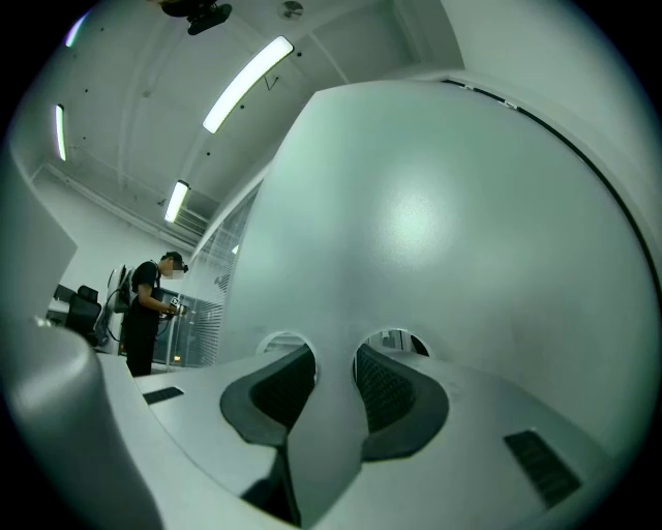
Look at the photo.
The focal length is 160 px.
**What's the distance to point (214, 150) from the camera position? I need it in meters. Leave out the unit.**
1.923

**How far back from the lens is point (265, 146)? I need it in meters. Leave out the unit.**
2.100

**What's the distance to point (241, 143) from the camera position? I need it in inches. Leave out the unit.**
77.0

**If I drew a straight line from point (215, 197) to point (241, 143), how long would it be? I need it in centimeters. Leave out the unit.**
151.4

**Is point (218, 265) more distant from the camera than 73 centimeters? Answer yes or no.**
Yes.

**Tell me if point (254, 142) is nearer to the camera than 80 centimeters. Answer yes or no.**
No.

